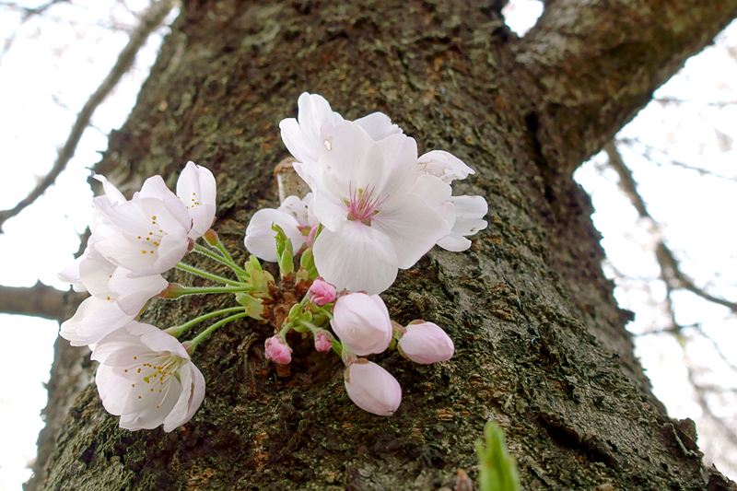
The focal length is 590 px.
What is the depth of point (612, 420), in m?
0.139
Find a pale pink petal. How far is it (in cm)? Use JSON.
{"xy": [356, 258], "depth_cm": 11.7}
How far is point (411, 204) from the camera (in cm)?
12.2
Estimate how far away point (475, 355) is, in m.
0.140
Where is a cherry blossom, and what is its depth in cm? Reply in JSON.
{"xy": [369, 208], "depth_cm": 12.6}
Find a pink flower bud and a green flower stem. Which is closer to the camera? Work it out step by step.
Pink flower bud: at (362, 322), depth ≈ 11.2 cm
Green flower stem: at (200, 319), depth ≈ 13.8 cm
Depths: 11.2 < 13.8
Closer to the camera: pink flower bud
